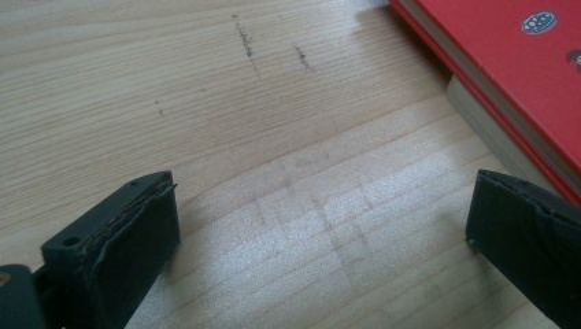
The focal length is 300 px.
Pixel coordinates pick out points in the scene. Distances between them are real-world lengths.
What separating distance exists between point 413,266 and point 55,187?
4.93 inches

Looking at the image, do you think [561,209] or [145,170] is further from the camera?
[145,170]

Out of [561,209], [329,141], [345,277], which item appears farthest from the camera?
[329,141]

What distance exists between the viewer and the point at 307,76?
12.7cm

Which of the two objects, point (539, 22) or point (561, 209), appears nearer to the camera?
point (561, 209)

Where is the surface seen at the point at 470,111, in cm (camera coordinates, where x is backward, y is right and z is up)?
(-11.2, 6.8, 2.0)

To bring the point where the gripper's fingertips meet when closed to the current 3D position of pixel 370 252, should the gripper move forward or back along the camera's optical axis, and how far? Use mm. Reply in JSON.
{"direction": "back", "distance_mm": 19}

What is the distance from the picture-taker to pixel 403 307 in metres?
0.087

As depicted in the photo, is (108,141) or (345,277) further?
(108,141)

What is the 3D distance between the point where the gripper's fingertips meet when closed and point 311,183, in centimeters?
0.9

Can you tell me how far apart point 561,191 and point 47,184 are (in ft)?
0.561

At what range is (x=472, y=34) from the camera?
0.353ft

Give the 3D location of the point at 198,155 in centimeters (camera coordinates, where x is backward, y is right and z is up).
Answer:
(-11.0, -3.4, 0.3)

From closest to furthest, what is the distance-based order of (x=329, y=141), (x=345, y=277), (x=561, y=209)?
(x=561, y=209) → (x=345, y=277) → (x=329, y=141)

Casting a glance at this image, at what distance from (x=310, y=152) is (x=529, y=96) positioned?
2.88 inches

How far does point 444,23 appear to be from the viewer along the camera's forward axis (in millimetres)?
111

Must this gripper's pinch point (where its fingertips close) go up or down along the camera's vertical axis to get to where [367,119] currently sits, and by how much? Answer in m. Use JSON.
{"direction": "up", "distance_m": 0.025}

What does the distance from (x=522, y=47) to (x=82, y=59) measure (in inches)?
6.97

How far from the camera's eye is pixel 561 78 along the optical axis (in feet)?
0.317

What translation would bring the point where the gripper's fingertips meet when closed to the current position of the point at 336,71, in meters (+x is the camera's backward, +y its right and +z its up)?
(-0.014, 0.010, 0.047)

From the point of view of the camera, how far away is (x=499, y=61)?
0.334 feet

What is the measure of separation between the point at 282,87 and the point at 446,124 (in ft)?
0.218

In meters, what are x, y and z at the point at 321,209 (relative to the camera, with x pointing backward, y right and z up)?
(-0.101, 0.010, -0.015)

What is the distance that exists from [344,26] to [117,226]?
0.127 meters

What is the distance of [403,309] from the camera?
87 mm

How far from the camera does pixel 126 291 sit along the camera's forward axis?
0.064m

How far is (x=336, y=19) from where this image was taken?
5.59 inches
